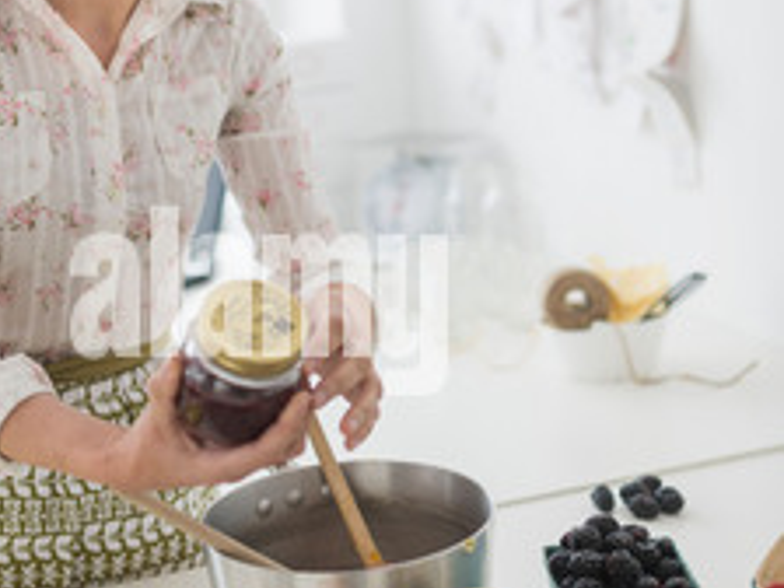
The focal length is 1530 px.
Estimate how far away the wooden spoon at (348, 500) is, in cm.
118.2
